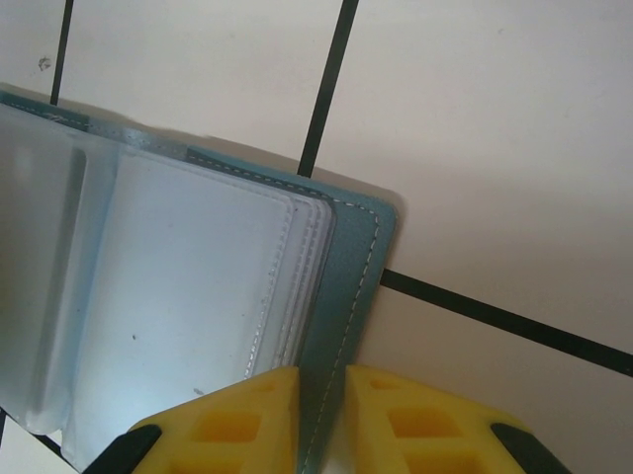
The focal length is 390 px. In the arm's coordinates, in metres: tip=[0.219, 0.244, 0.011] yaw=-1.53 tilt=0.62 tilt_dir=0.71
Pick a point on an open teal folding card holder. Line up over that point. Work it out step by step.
Open teal folding card holder: pixel (198, 296)
Where the gripper would land: (324, 385)
Error right in the image ≈ -0.028 m
Error up in the image ≈ 0.021 m
Image right, in the arm's axes = (cos(yaw), sin(yaw)) = (cos(-1.53), sin(-1.53)) = (0.041, -0.999)
Image up, in the arm's axes = (-sin(yaw), cos(yaw)) = (0.999, 0.041)
Move = error right × image right + error up × image up = -0.028 × (0.041, -0.999) + 0.021 × (0.999, 0.041) = (0.020, 0.029) m
New position = tip + move = (0.219, 0.244) + (0.020, 0.029) = (0.239, 0.273) m
Distance to move = √(0.020² + 0.029²) = 0.035 m
Lined up already (within 0.02 m)? 0.035 ≥ 0.02, so no
